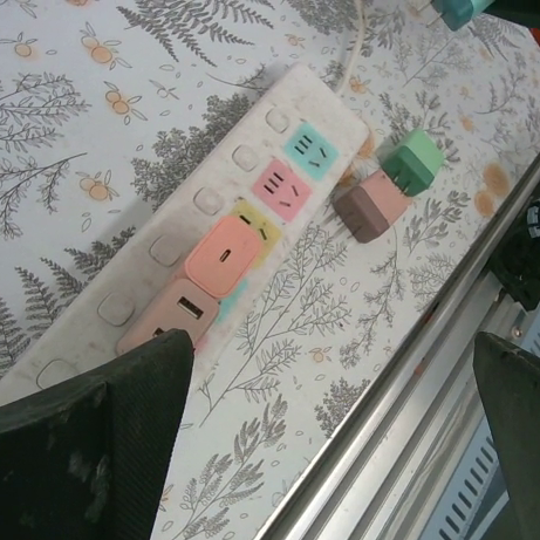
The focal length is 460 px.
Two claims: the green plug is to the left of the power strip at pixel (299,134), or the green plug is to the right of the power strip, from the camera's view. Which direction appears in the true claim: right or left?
right
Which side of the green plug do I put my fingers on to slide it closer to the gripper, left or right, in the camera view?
right
